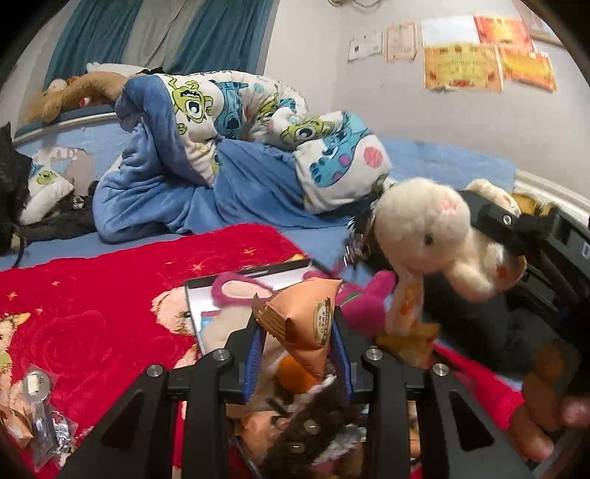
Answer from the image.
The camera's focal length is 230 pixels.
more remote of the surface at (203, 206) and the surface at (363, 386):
The surface at (203, 206)
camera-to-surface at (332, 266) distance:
48.0cm
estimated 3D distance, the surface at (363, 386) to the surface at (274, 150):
85.8cm
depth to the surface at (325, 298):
10.3cm
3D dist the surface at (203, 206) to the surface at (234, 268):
29.4cm
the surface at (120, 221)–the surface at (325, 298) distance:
61.9cm
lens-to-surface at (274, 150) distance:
79.6cm
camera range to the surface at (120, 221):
47.1cm
